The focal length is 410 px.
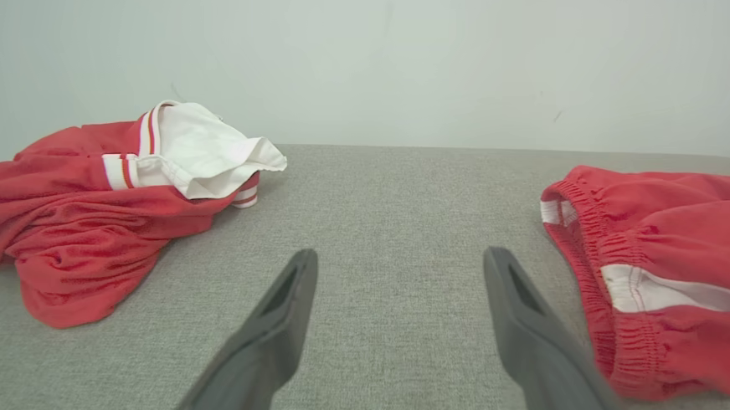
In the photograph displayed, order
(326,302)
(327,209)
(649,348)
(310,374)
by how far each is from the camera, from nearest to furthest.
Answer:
(649,348)
(310,374)
(326,302)
(327,209)

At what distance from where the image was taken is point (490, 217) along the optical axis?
0.33 m

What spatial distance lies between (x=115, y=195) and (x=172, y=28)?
0.47 metres

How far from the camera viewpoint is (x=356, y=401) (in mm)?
200

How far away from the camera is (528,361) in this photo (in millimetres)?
76

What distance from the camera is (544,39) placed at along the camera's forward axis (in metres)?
0.61

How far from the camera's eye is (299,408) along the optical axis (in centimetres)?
19.9

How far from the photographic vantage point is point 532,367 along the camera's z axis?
7.4 cm

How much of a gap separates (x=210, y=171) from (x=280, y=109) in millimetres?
395

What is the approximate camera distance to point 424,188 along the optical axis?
382 millimetres

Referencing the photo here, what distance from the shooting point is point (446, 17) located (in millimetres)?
612

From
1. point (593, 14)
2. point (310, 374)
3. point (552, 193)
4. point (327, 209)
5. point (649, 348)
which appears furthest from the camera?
point (593, 14)

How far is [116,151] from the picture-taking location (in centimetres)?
33.4

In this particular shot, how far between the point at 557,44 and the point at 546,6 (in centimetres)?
5.7

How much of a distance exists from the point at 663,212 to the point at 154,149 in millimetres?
364

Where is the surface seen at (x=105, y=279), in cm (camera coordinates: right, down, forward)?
(-16.4, 4.7, 26.2)

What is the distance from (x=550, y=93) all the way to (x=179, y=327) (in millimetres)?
619

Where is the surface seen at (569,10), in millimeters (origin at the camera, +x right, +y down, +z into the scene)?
(296, -281, 590)

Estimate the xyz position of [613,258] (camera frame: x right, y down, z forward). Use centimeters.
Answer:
(13.2, 2.8, 20.4)

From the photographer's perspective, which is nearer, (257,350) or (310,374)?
(257,350)

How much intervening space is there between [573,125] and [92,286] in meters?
0.68

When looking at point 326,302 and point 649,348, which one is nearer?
point 649,348

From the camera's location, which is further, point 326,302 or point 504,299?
point 326,302
